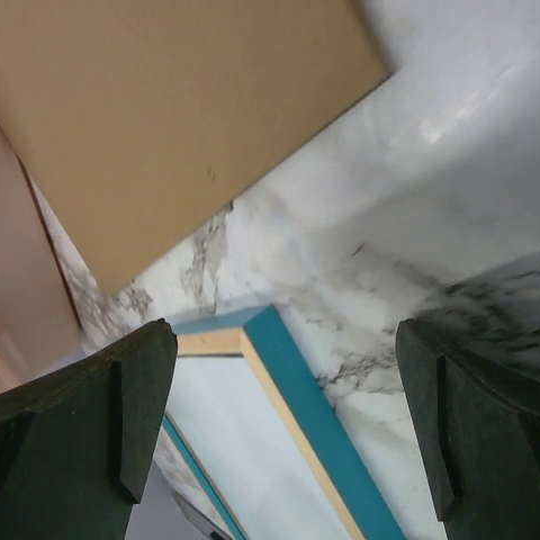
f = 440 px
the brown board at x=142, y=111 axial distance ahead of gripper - 4.5 inches.
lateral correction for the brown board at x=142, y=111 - Left by 2.8 inches.
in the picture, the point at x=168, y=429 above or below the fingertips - Below.
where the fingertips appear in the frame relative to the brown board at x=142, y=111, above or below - Below.
